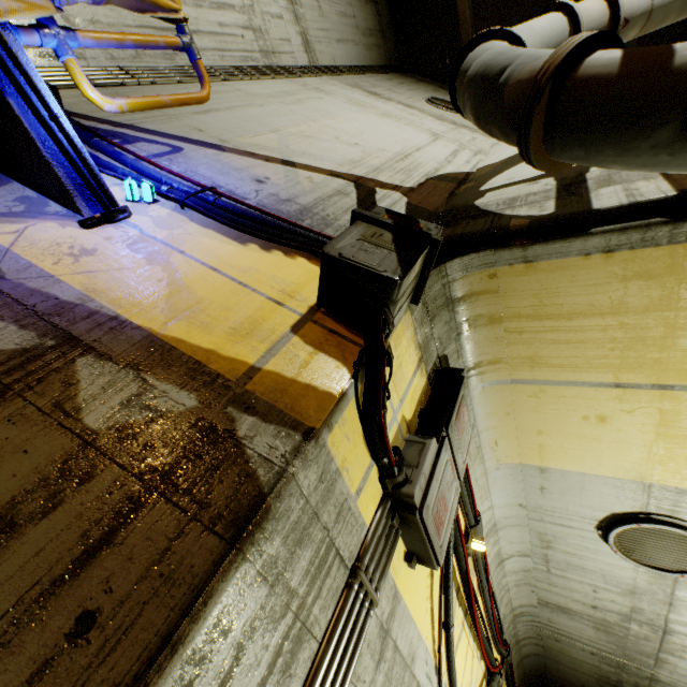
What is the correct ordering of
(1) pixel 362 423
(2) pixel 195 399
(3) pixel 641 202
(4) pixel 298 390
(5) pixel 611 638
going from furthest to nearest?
(5) pixel 611 638 → (3) pixel 641 202 → (1) pixel 362 423 → (4) pixel 298 390 → (2) pixel 195 399

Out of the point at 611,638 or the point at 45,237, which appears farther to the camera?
the point at 611,638

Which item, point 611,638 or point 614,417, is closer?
point 614,417

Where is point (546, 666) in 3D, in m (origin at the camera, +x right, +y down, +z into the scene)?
(3.43, 5.43, 5.79)

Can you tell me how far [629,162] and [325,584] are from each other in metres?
2.37

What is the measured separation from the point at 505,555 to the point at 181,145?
567cm

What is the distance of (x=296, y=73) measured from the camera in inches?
244

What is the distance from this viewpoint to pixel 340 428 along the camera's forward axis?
1.48 meters

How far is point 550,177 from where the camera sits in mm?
3043

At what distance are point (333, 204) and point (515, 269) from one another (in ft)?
4.96

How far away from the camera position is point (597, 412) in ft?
8.97

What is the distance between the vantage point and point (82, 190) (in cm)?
193

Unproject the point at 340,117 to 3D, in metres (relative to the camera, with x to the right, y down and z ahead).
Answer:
(-0.04, -3.25, 4.94)

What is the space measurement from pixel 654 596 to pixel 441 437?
3761mm

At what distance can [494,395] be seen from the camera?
3.04m

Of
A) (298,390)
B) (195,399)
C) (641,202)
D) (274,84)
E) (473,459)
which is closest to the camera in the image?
(195,399)

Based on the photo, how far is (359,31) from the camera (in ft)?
28.6

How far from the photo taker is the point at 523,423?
312 cm

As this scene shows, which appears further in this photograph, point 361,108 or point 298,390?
point 361,108

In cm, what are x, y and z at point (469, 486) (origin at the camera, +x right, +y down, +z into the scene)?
(111, 126, 301)

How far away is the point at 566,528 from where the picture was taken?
3660mm

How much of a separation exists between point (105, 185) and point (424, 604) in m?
3.27

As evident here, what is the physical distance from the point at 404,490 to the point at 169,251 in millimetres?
1823
